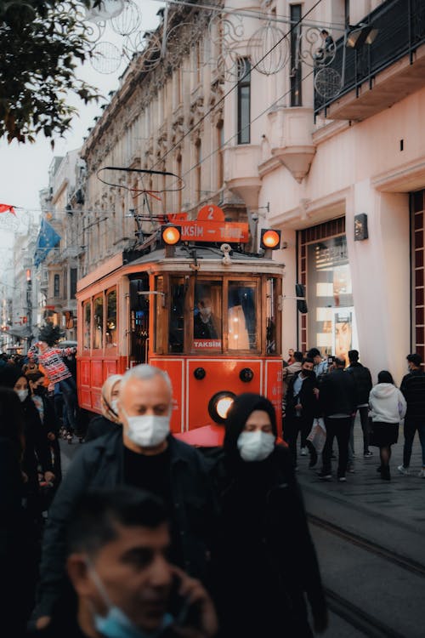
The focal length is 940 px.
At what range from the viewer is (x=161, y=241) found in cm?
1258

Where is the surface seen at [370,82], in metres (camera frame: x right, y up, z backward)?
(2.95, 4.43, -17.64)

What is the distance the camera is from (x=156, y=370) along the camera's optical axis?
397cm

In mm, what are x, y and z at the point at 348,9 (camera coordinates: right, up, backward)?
(3082, 6981, -21297)

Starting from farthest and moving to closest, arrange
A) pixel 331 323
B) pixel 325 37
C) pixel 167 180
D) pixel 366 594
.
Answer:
1. pixel 167 180
2. pixel 331 323
3. pixel 325 37
4. pixel 366 594

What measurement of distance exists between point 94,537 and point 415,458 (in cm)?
1345

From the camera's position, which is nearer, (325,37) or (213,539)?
(213,539)

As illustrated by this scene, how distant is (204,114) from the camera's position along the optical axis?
31.9 metres

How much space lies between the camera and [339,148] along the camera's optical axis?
69.5 feet

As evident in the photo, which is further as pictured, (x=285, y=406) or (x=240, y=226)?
(x=285, y=406)

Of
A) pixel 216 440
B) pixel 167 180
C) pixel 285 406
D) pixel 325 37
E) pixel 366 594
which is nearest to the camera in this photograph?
pixel 366 594

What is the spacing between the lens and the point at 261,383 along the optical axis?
11734 mm

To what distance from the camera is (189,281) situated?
464 inches

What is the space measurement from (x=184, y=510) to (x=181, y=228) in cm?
839

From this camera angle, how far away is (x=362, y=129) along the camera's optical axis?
782 inches

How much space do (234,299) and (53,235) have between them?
35.4 meters

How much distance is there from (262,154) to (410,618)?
20.7m

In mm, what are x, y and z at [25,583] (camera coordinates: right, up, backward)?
(-847, -1197, -4262)

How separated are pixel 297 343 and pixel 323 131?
6187 millimetres

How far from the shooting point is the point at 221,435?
9219 millimetres

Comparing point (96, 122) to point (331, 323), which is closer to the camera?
point (331, 323)

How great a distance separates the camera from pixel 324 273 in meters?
24.0

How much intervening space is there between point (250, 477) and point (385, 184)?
50.5 ft
